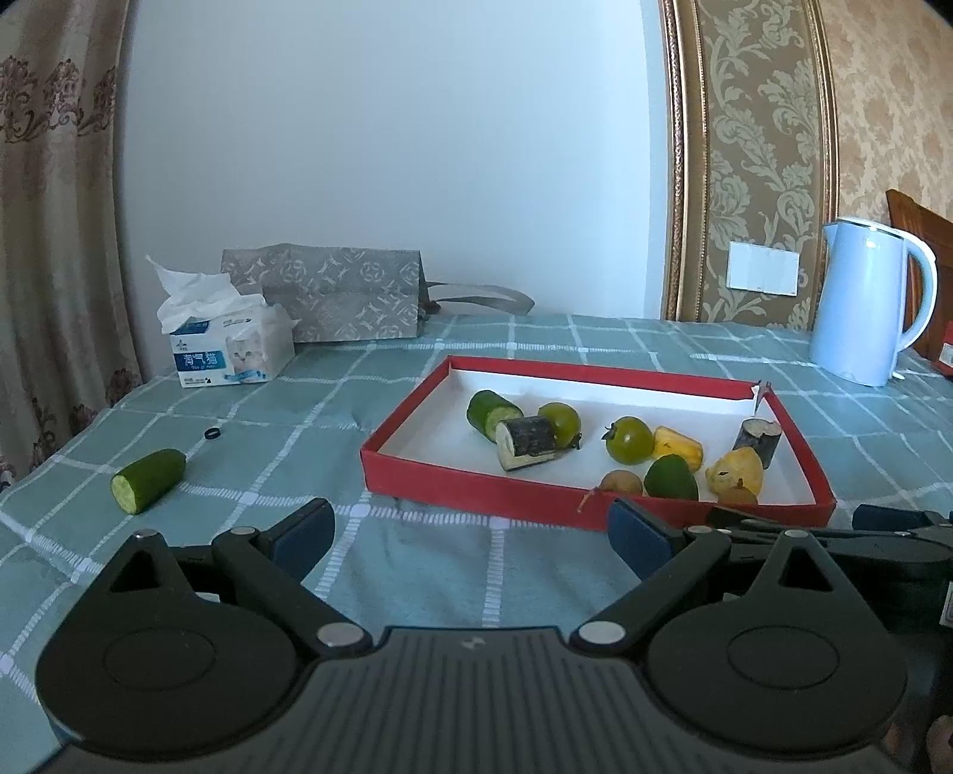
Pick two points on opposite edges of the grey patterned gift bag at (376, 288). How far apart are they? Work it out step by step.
True size ≈ 11.6 cm
Endpoints: (374, 339), (379, 249)
Apparent size = √((379 − 374)² + (339 − 249)²) = 90 px
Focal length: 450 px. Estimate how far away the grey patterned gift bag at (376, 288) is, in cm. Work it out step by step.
Distance = focal length × true size / apparent size = 450 × 11.6 / 90 = 58.0 cm
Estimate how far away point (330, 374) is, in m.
0.490
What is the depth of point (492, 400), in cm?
34.3
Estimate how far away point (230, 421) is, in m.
0.383
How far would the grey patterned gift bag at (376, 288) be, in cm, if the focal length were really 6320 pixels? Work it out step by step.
Distance = focal length × true size / apparent size = 6320 × 11.6 / 90 = 814.6 cm
